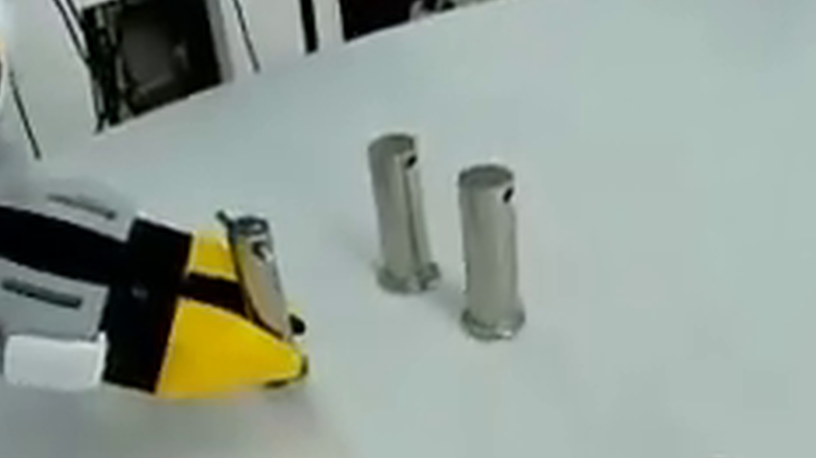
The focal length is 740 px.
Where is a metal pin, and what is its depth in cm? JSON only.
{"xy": [393, 155], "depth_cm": 28.7}
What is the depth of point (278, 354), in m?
0.234
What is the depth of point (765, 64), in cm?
55.0
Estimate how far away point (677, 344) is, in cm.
27.9
